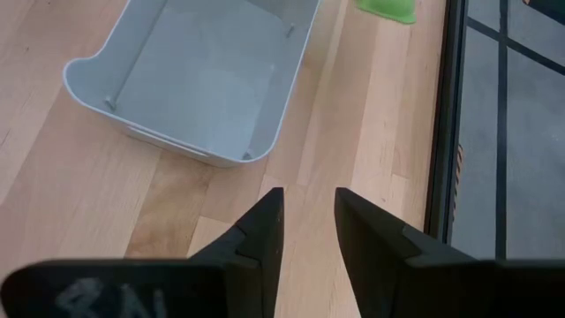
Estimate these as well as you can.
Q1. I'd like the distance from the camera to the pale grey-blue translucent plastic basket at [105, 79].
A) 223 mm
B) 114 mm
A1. A)

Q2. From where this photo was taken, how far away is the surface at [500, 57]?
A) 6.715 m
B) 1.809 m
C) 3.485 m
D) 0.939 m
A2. B)

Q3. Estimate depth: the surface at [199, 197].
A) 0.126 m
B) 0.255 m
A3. B)

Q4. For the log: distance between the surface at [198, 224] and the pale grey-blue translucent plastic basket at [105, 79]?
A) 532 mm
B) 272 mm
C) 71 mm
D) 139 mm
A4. D)

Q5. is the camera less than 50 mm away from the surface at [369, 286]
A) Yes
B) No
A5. B)

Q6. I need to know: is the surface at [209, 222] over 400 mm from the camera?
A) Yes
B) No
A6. B)

